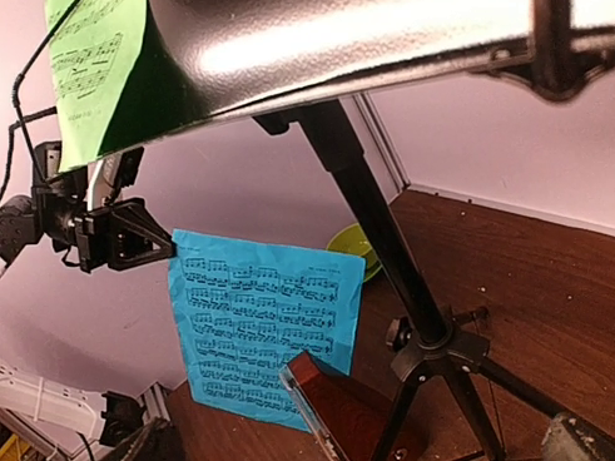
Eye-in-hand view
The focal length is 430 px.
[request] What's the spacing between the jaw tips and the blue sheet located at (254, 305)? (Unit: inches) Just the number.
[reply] 14
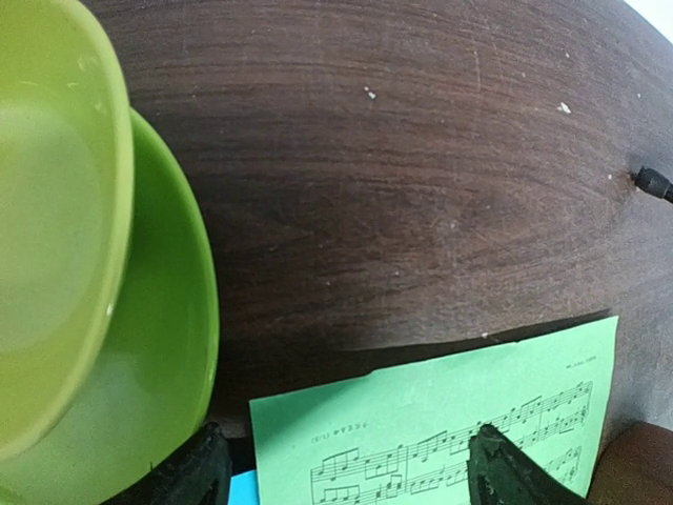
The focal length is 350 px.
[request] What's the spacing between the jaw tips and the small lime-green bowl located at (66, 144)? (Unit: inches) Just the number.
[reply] 5
